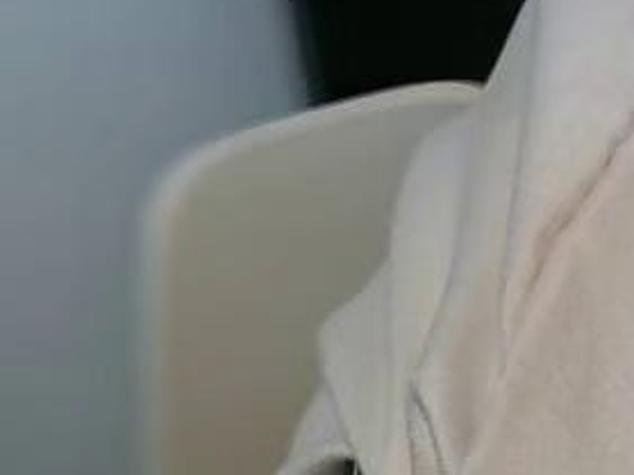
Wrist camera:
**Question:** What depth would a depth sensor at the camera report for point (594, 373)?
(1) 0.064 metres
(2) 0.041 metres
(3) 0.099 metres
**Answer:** 1

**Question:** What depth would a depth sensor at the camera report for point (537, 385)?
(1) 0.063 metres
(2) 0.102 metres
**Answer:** 1

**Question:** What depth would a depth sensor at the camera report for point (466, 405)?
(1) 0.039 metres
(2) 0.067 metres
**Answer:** 2

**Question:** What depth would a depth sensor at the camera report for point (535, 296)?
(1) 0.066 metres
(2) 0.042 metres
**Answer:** 1

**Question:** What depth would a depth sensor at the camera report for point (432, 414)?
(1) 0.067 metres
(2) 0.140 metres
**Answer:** 1

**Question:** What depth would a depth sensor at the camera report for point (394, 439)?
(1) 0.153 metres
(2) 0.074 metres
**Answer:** 2

